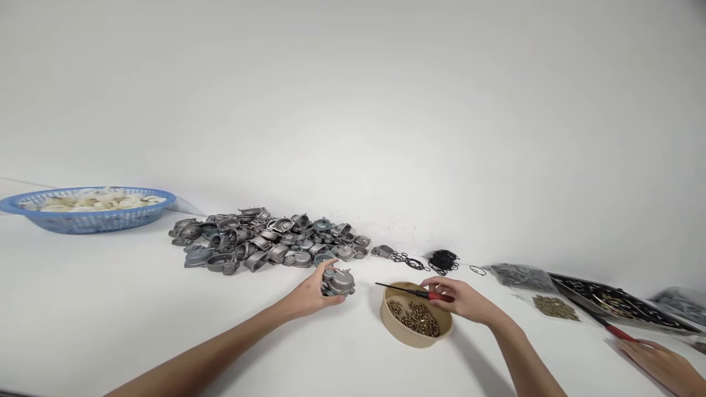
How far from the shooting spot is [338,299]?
1.106 feet

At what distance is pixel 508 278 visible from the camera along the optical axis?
0.614 metres

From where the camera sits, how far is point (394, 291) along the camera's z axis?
44.7cm

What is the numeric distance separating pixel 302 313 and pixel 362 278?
9.76 inches

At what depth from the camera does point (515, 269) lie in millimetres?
644

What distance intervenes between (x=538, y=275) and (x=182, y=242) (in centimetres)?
118.1

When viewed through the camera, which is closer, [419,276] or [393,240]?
[419,276]

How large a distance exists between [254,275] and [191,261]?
0.159 m

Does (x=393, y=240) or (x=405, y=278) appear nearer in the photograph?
(x=405, y=278)

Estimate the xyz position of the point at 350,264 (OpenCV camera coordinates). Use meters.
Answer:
(-0.004, 0.283, 0.543)

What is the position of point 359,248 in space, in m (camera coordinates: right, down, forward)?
(0.026, 0.242, 0.614)

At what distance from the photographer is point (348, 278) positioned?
37.9 cm

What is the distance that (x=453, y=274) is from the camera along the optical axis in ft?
1.966

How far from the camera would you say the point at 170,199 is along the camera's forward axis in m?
0.590

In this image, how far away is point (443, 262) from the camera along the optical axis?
621 mm

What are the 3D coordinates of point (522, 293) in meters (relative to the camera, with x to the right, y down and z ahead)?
(0.580, 0.431, 0.582)

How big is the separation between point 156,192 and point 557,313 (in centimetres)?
140.4

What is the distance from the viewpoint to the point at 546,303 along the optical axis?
1.812ft

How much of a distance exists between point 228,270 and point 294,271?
156 mm

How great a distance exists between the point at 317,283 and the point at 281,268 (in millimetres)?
178
